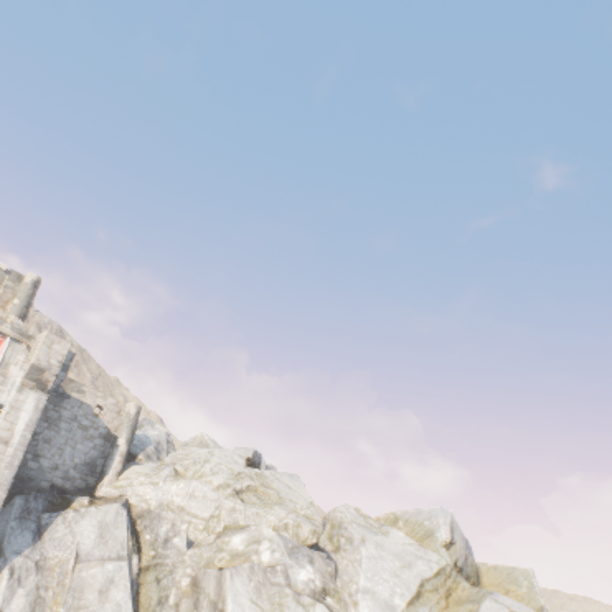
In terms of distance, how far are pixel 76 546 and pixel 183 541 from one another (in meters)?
5.83

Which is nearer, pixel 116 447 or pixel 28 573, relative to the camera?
pixel 28 573

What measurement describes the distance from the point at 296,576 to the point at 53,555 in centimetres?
1215

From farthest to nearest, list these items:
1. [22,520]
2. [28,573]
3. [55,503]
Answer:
[55,503], [22,520], [28,573]

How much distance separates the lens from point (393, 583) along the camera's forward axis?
972 inches

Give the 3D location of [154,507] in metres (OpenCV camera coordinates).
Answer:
(-8.73, 11.68, 28.15)

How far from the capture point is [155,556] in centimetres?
2584

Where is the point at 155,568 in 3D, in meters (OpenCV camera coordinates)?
(-7.89, 13.92, 25.38)

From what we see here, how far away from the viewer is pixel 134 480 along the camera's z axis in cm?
2862

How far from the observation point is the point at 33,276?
1213 inches

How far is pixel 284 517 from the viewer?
1161 inches

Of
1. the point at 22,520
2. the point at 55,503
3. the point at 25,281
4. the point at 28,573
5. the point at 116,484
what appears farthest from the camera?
the point at 25,281

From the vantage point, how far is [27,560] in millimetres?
22402

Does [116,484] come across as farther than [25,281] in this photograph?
No

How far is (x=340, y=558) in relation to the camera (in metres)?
26.6

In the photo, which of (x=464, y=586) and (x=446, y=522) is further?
(x=446, y=522)

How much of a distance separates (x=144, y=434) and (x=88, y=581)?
1136cm

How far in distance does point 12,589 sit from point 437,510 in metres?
22.4

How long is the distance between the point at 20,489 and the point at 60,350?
7772mm

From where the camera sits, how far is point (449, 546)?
28.2m

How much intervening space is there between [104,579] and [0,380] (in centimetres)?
1101

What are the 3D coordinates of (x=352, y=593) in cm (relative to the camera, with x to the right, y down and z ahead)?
(217, 1376, 2401)

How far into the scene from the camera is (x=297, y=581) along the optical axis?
24.4 m
